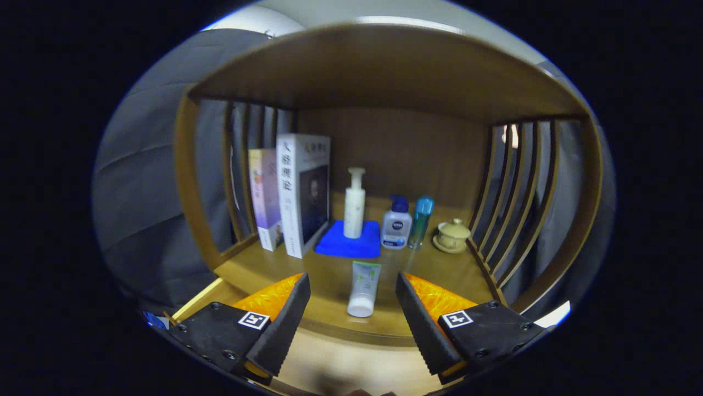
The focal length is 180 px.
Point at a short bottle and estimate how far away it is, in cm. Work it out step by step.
Pixel: (397, 222)
Opposite edges: (383, 220), (411, 226)
Size in pixels = sqrt((411 - 383)^2 + (226 - 220)^2) = 29 px
Real size ≈ 6.0 cm
Depth = focal length * real size / size in pixels = 180 * 6.0 / 29 = 37.2 cm
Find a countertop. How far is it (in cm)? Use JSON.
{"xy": [330, 278], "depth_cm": 29.6}
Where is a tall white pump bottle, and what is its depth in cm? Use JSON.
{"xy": [355, 204], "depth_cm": 38.2}
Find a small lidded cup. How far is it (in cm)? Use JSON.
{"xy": [453, 232], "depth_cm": 35.5}
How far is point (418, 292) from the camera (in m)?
0.107
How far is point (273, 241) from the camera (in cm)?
35.8
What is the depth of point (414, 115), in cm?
37.3
